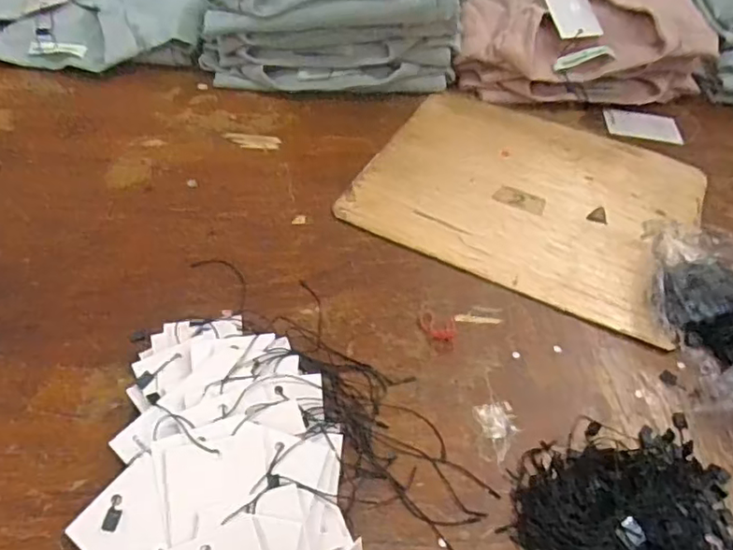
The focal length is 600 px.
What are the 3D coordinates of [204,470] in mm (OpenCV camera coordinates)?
(-84, 101, 312)

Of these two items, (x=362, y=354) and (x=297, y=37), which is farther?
(x=297, y=37)

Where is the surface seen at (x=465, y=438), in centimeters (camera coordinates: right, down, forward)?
(6.1, 10.1, 37.4)

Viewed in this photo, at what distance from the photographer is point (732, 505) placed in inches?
14.17

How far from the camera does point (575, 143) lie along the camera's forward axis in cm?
60.1

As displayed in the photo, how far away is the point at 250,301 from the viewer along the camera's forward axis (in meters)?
0.434

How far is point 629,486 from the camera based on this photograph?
1.101ft

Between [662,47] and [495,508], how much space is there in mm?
493

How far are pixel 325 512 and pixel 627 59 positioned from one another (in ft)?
1.768

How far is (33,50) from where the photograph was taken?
0.604 meters

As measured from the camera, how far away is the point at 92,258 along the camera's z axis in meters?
0.449

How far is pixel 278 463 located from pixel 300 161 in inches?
12.12

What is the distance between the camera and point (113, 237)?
46.5cm

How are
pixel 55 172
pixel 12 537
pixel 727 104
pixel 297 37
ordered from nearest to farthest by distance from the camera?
pixel 12 537 < pixel 55 172 < pixel 297 37 < pixel 727 104

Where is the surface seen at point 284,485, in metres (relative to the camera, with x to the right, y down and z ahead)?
(-0.042, 0.109, 0.311)

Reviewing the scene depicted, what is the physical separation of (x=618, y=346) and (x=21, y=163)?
19.87 inches

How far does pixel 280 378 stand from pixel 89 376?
12.8cm

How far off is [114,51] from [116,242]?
24.2 centimetres

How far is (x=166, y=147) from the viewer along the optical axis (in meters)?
0.547

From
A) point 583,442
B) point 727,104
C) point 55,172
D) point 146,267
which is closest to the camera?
point 583,442

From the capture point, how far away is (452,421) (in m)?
0.381

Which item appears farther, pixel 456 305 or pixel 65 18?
pixel 65 18

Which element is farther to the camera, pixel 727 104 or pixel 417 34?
pixel 727 104
